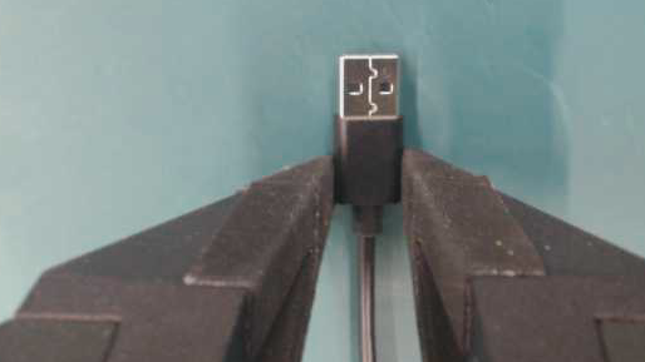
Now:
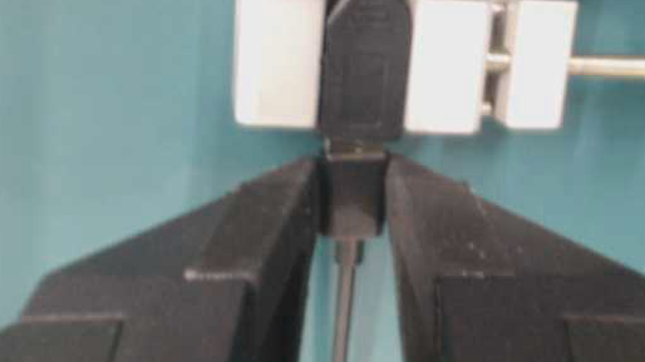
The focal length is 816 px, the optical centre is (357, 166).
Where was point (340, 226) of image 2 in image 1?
moved
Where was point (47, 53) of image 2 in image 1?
out of view
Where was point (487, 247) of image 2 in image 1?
on the gripper
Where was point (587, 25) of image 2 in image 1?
out of view
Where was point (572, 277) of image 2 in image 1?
on the gripper
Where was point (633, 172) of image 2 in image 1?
out of view
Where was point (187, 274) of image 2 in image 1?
on the gripper
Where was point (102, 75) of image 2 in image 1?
out of view
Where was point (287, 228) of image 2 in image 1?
on the gripper
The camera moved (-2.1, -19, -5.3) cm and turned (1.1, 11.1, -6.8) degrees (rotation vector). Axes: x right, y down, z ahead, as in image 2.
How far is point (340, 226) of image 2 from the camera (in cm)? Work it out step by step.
Same point in image 1: it moved, so can't triangulate
Estimated depth ≈ 16.2 cm
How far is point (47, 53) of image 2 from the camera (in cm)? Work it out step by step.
Same point in image 1: out of view, so can't triangulate
Estimated depth ≈ 17.7 cm
